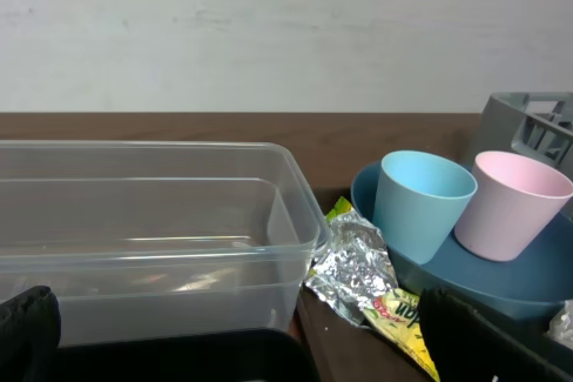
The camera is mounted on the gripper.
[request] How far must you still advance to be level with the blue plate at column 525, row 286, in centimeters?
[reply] 17.9 centimeters
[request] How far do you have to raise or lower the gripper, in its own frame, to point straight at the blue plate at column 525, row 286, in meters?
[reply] 0.160 meters down
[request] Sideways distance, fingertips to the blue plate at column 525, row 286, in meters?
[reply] 0.249 meters right
